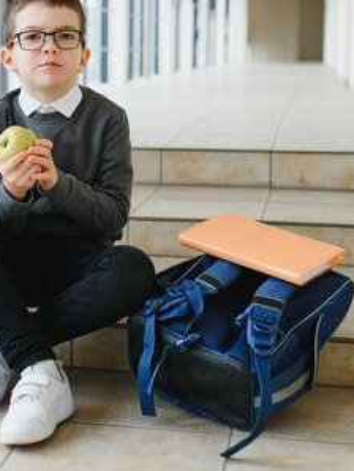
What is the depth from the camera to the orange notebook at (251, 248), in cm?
179.7
